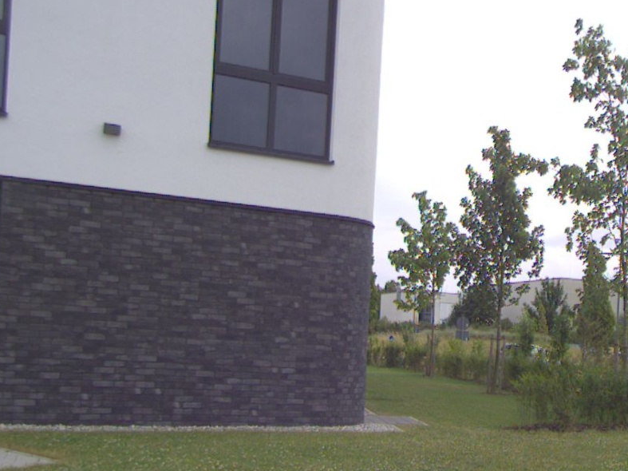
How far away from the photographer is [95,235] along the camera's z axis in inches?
409

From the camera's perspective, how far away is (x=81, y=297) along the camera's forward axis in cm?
1034

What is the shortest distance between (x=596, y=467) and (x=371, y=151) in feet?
18.7

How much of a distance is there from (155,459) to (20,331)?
354cm

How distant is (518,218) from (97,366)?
507 inches

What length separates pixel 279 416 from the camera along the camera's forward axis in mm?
10848

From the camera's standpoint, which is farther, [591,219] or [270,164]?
[591,219]

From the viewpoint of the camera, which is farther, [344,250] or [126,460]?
[344,250]

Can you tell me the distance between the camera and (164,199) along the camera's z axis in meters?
10.7

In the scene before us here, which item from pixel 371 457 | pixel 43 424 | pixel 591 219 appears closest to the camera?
pixel 371 457

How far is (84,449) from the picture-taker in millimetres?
7984

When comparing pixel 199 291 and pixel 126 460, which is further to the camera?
pixel 199 291

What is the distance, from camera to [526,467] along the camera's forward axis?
7.37 meters

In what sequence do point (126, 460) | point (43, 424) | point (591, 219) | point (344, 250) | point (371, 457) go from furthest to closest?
point (591, 219) → point (344, 250) → point (43, 424) → point (371, 457) → point (126, 460)

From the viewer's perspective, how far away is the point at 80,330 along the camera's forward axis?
10.3m

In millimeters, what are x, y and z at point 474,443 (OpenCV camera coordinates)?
(1888, 2356, 8980)

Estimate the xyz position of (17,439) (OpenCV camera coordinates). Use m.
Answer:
(-3.07, 2.06, 8.53)

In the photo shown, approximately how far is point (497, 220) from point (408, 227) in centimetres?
759

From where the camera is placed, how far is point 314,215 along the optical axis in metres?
11.2

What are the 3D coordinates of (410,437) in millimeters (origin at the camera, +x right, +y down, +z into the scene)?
(1186, 2388, 9493)

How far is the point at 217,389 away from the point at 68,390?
183 centimetres

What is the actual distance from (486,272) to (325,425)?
33.7 feet

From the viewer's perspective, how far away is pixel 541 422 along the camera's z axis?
11.1 m
